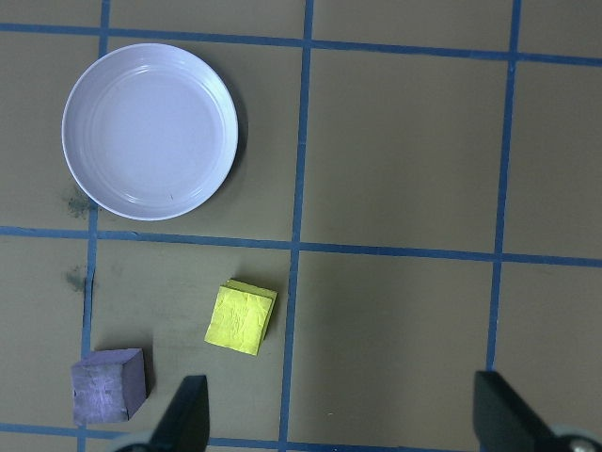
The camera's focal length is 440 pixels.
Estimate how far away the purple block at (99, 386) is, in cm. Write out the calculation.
True size ~ 7.6 cm
Edge pixels: (73, 389), (145, 383)
Apparent size = sqrt((145 - 73)**2 + (389 - 383)**2) = 72 px
Distance = focal length * true size / apparent size = 440 * 7.6 / 72 = 46.4 cm
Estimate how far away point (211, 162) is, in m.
0.510
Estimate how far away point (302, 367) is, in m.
0.518
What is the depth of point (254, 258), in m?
0.517
